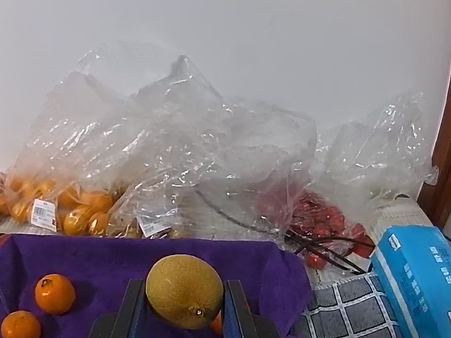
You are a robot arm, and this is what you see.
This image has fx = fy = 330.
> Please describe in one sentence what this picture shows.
A dark gripper holds a round yellow-brown fruit in front of a purple surface with orange fruits on it, with clear plastic bags against a pale wall behind and a blue pack to the right.
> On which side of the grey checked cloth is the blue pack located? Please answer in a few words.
On its right side.
> Which is nearer to us in this shot, the grey checked cloth at (382, 324) or the yellow-brown round fruit at (185, 292)?
the yellow-brown round fruit
> What's the grasp width for the yellow-brown round fruit at (185, 292)? (in cm)
about 2.7 centimetres
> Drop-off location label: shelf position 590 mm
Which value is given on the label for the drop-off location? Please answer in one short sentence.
The label gives a value of 590 mm.
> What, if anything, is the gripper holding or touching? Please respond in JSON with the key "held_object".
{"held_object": "round yellow-brown fruit"}
